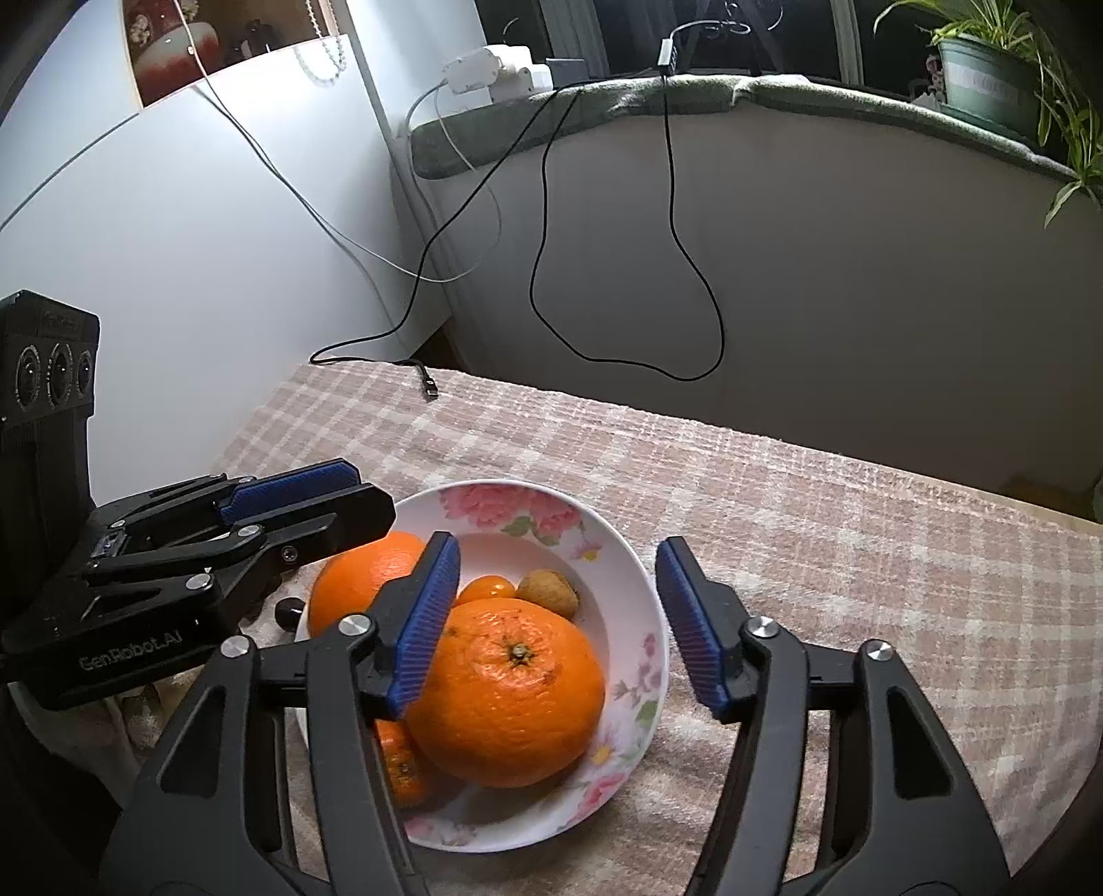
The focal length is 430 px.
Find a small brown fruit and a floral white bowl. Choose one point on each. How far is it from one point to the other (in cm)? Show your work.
Small brown fruit: at (545, 589), depth ~ 17.5 cm
Floral white bowl: at (507, 527), depth ~ 20.8 cm
Gap across the image ~ 2.8 cm
Depth gap = 20.8 - 17.5 = 3.3 cm
Total distance = sqrt(gap across the image**2 + depth gap**2) = sqrt(2.8**2 + 3.3**2) = 4.3 cm
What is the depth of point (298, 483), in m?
0.142
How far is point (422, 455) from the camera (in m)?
0.288
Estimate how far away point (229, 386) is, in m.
0.383
